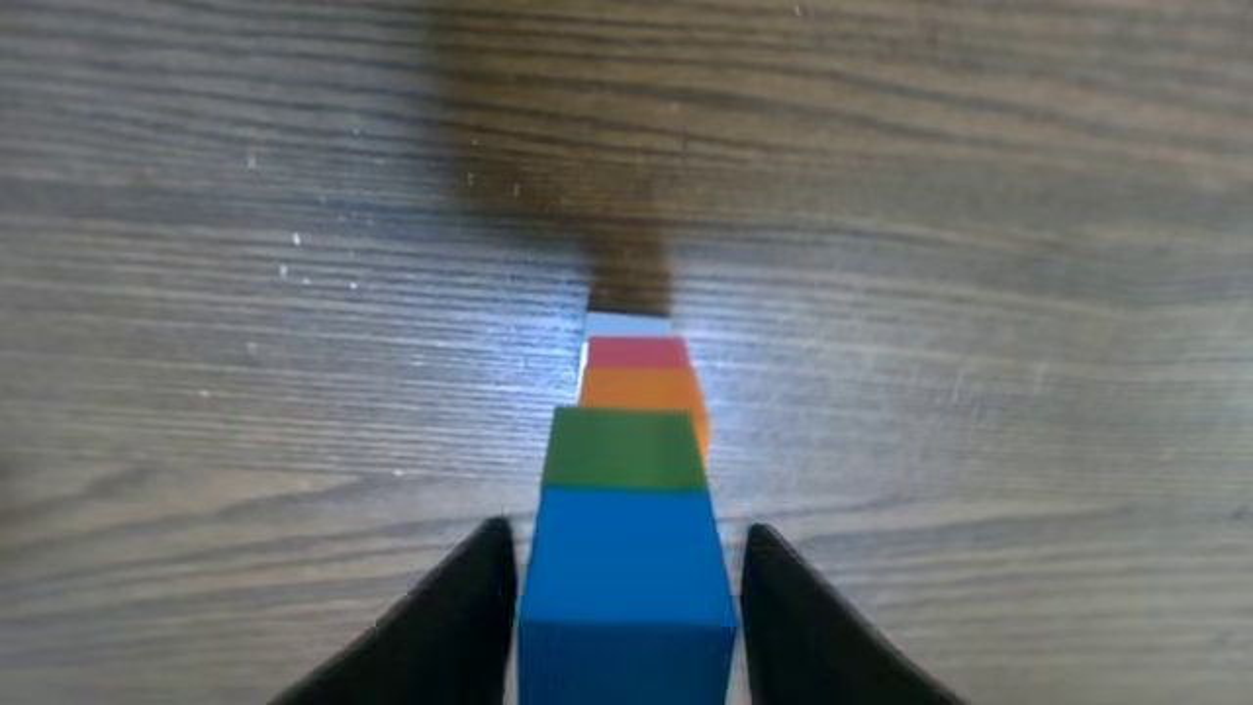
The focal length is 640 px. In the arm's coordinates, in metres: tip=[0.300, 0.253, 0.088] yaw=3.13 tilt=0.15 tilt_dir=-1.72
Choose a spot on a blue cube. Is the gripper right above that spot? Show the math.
Blue cube: at (627, 559)
Spot straight below the gripper: (625, 556)
Gap right in the image ≈ 0.000 m
Gap up in the image ≈ 0.011 m
Image right, in the arm's axes = (cos(yaw), sin(yaw)) = (cos(3.13), sin(3.13)) = (-1.000, 0.012)
Image up, in the arm's axes = (-sin(yaw), cos(yaw)) = (-0.012, -1.000)
Move = gap right * image right + gap up * image up = 0.000 * (-1.000, 0.012) + 0.011 * (-0.012, -1.000) = (0.000, -0.011) m
New position = tip + move = (0.300, 0.253) + (0.000, -0.011) = (0.300, 0.242) m
Length of the move = sqrt(0.000^2 + (-0.011)^2) = 0.011 m
Lined up (within 0.02 m)? 0.011 < 0.02, so yes
